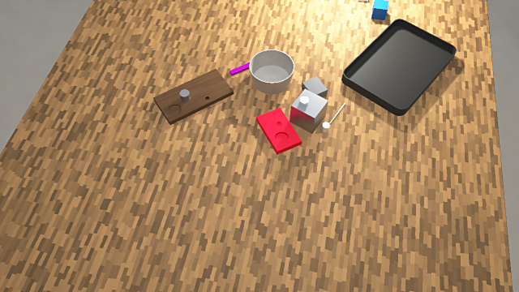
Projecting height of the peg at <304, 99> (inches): 0.3
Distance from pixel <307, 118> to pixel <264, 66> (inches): 9.4
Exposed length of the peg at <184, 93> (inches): 0.9
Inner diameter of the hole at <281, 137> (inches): 1.3
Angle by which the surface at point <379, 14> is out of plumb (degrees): 0
